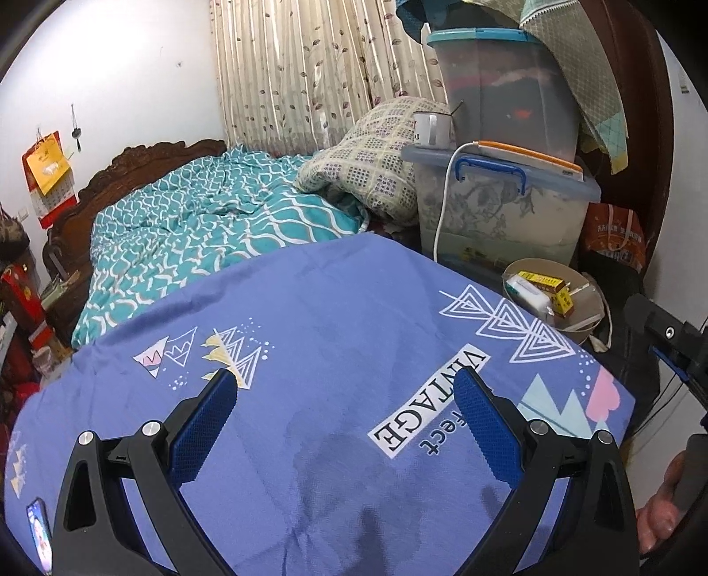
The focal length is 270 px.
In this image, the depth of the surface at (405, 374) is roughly 30 cm.
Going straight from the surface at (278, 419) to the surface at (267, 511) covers 11 cm.
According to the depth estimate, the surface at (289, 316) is 42 cm from the camera.
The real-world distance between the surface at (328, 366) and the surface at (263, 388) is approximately 9 cm.
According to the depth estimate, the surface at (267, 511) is 18 cm from the camera.
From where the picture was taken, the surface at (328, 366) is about 32 cm away.
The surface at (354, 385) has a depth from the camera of 30 cm.
